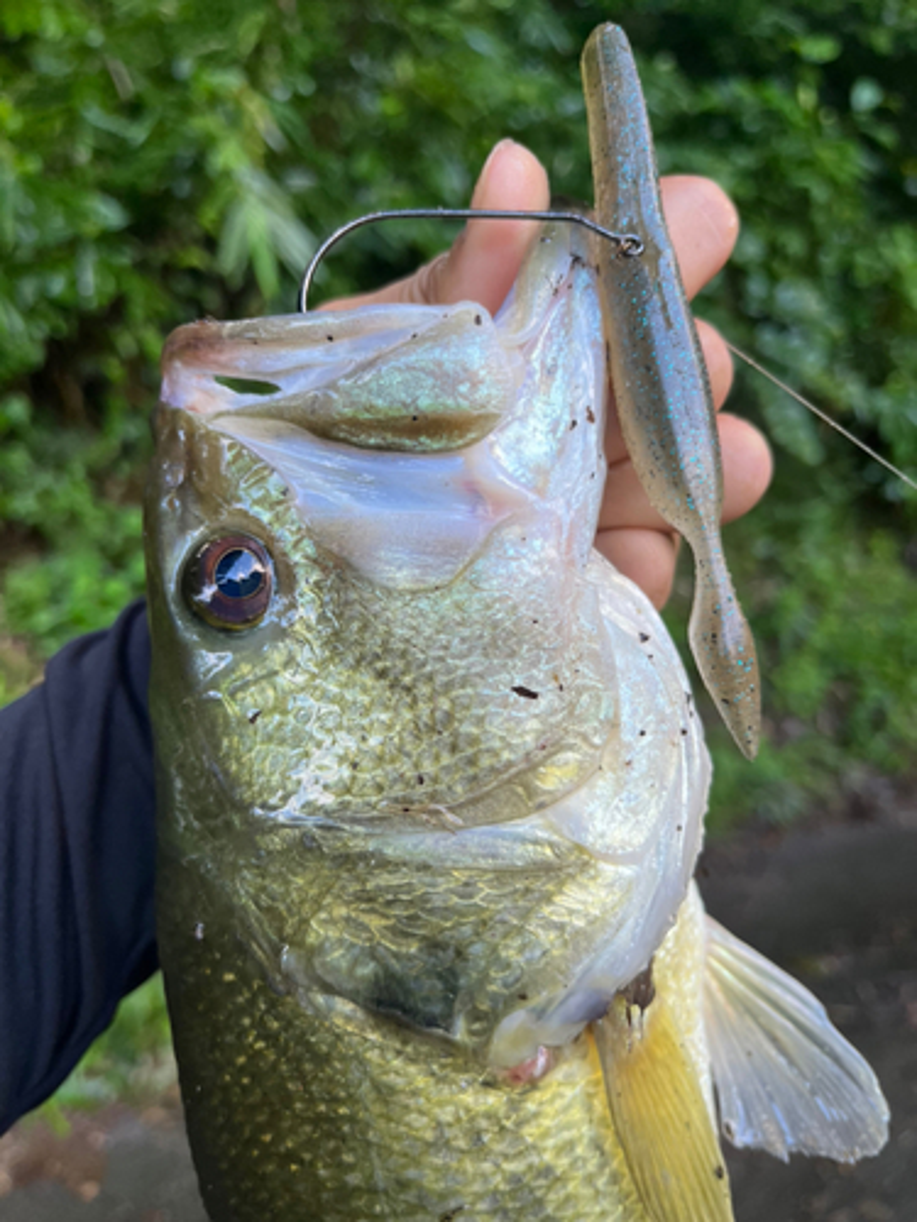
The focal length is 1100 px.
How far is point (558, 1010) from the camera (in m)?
0.17
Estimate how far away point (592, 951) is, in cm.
17.4
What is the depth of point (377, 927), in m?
0.17
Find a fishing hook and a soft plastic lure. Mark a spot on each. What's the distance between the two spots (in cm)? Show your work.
Fishing hook: at (463, 213), depth: about 17.7 cm
Soft plastic lure: at (663, 377), depth: about 17.2 cm
Gap in the image plane: about 4.2 cm
Depth gap = 17.7 - 17.2 = 0.5 cm
Total distance = sqrt(gap in the image plane^2 + depth gap^2) = sqrt(4.2^2 + 0.5^2) = 4.2 cm
